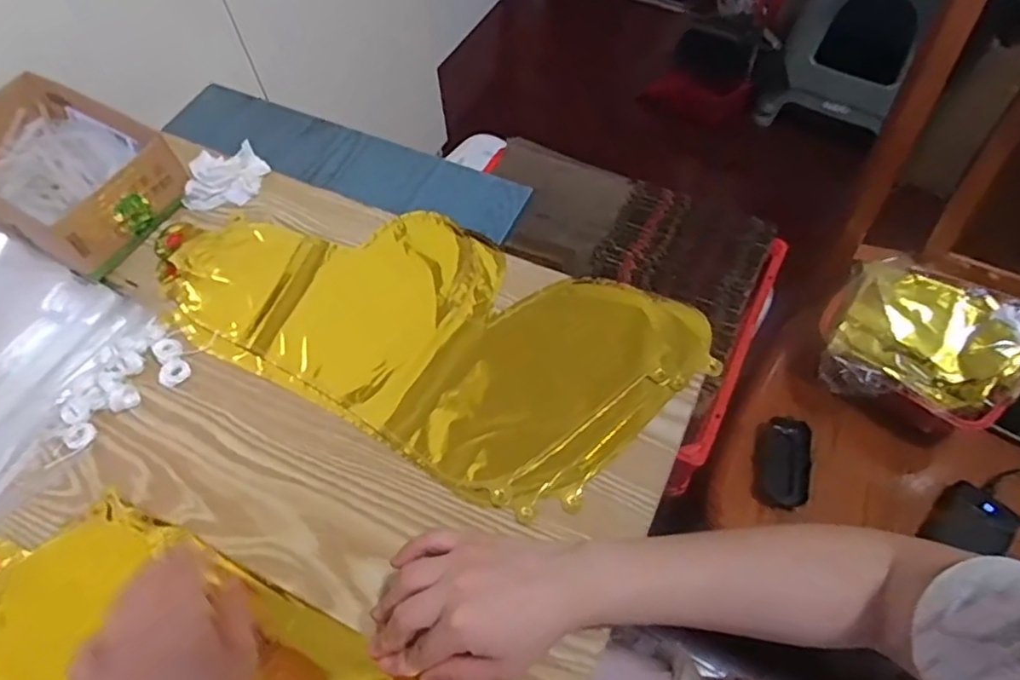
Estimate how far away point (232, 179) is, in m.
0.591
